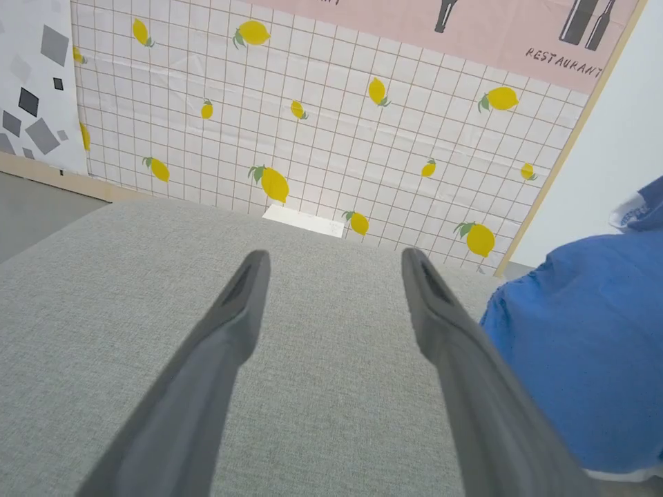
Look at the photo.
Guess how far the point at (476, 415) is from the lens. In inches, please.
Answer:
2.5 in.
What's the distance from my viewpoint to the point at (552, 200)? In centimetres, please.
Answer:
102.5 cm.
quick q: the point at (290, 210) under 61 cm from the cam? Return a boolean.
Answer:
False
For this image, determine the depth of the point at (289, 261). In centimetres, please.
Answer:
36.4 cm.
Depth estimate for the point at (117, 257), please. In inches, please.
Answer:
12.4 in.
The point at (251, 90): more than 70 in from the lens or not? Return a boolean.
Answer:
False
